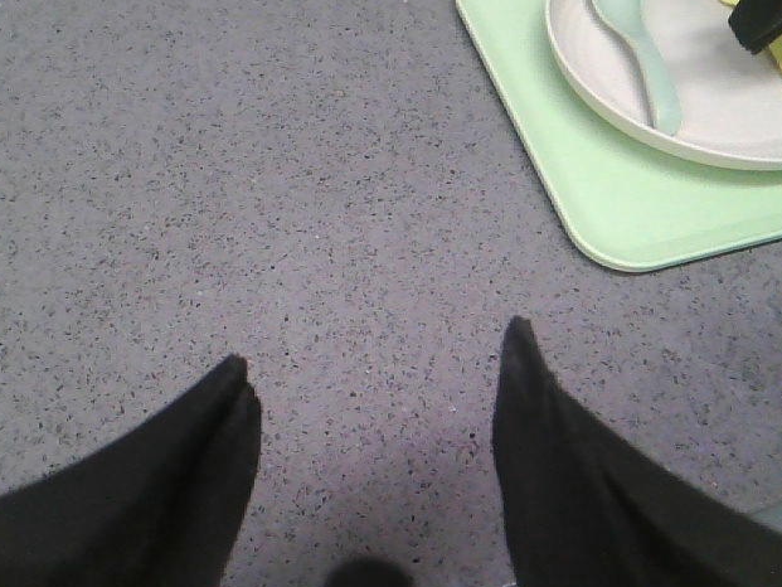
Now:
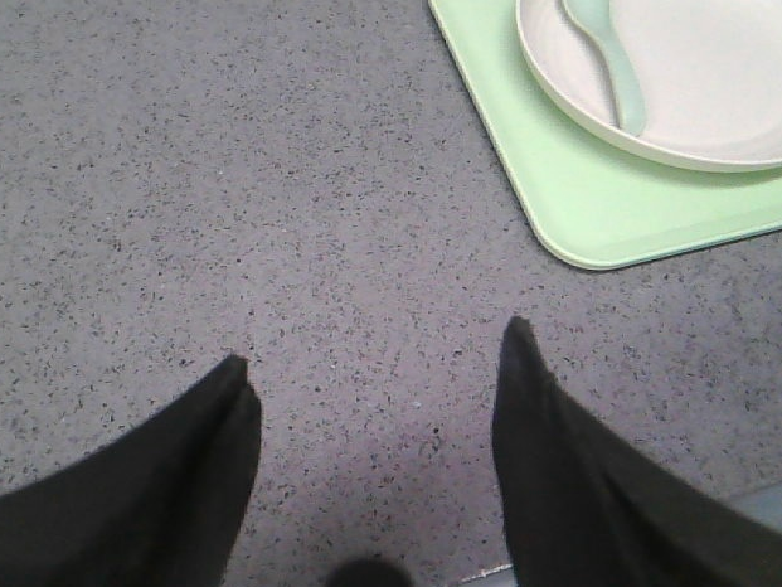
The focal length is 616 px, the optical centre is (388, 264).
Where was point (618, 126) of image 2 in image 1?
[653, 126]
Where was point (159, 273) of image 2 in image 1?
[196, 281]
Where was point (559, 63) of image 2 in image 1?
[590, 63]
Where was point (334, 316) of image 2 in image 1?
[368, 321]
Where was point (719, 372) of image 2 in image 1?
[762, 374]
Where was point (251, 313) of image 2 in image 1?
[286, 318]
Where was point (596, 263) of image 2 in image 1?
[632, 265]
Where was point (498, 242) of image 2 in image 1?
[531, 245]
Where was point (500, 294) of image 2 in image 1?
[535, 297]
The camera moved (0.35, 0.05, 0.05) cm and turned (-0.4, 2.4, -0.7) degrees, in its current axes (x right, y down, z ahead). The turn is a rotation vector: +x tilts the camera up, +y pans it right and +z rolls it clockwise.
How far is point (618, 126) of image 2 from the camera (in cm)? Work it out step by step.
In image 1: (653, 126)
Lens distortion: small
Without the rotation = (653, 126) rotated by (0.4, -2.4, 0.7) degrees = (625, 127)
Disparity in x = 625 - 618 = 7 px, too small to triangulate
Estimated depth ≈ 38.3 cm
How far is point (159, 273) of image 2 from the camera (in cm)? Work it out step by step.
In image 1: (196, 281)
Lens distortion: small
Without the rotation = (196, 281) rotated by (0.4, -2.4, 0.7) degrees = (167, 274)
Disparity in x = 167 - 159 = 8 px, too small to triangulate
Estimated depth ≈ 33.1 cm
